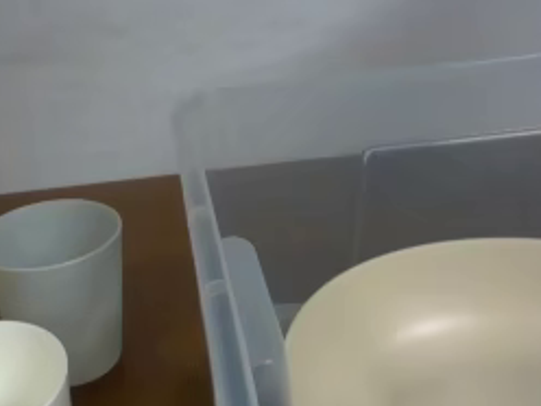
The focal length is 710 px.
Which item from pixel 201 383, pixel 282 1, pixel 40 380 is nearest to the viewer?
pixel 40 380

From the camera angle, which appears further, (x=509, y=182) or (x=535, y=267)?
(x=509, y=182)

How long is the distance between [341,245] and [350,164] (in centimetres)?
4.8

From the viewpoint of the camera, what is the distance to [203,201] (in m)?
0.256

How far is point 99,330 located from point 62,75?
0.290m

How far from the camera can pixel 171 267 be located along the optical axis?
0.477 meters

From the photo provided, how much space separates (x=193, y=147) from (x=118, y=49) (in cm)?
29.2

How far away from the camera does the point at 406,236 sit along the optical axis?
0.404 meters

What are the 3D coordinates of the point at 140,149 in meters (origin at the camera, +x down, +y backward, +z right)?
(-0.046, -0.610, -0.113)

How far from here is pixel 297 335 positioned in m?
0.308

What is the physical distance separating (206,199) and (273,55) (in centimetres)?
36.4

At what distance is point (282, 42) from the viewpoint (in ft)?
1.958

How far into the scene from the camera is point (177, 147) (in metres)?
0.303

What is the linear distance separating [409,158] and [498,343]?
99 mm

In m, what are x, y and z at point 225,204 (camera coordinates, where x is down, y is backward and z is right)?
(0.001, -0.369, -0.024)

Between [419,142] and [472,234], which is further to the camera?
[472,234]

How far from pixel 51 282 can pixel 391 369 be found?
0.164 meters

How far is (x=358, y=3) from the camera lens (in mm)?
597

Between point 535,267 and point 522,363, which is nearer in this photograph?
point 522,363

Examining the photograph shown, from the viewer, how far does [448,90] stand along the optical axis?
36.8 centimetres

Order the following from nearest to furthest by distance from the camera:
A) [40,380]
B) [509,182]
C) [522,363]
[40,380] < [522,363] < [509,182]

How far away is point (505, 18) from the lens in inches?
24.54

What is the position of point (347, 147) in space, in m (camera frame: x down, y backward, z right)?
(-0.027, -0.370, 0.036)
